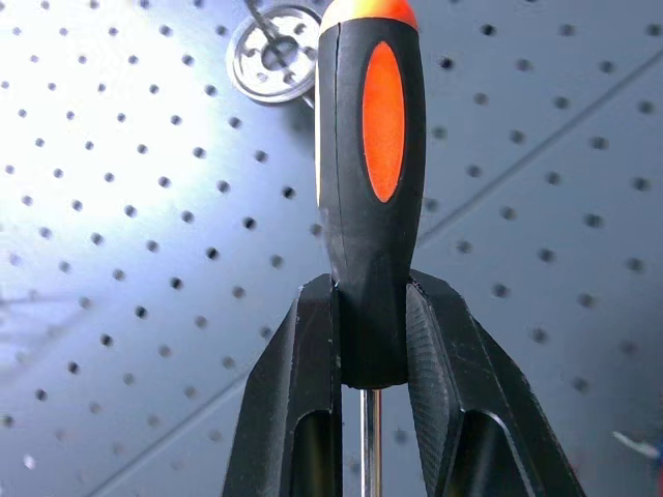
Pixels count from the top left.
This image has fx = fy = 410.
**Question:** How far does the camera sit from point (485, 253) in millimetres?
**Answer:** 212

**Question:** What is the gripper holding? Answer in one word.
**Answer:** Screwdriver

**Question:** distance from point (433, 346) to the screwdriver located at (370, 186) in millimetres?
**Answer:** 35

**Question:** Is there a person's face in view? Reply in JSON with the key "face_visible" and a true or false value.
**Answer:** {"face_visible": false}

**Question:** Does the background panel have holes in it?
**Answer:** Yes, the panel is covered with rows of small holes.

